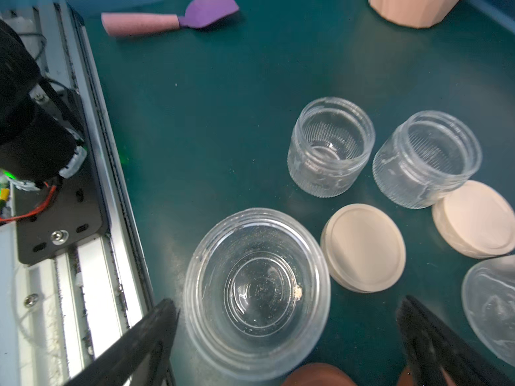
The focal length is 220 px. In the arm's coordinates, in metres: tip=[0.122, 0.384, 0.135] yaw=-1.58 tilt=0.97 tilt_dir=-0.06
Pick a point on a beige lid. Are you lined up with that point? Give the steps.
Beige lid: pixel (362, 245)
Spot straight below the gripper: (271, 315)
Gap right in the picture ≈ 0.086 m
Gap up in the picture ≈ 0.057 m
Picture right, in the arm's axes = (cos(yaw), sin(yaw)) = (cos(-1.58), sin(-1.58)) = (-0.009, -1.000)
Picture up, in the arm's axes = (-sin(yaw), cos(yaw)) = (1.000, -0.009)
Move = gap right * picture right + gap up * picture up = 0.086 * (-0.009, -1.000) + 0.057 * (1.000, -0.009) = (0.056, -0.087) m
New position = tip + move = (0.122, 0.384) + (0.056, -0.087) = (0.178, 0.297) m
Distance to move = sqrt(0.056^2 + (-0.087)^2) = 0.103 m
Lined up (within 0.02 m)? 0.103 >= 0.02, so no
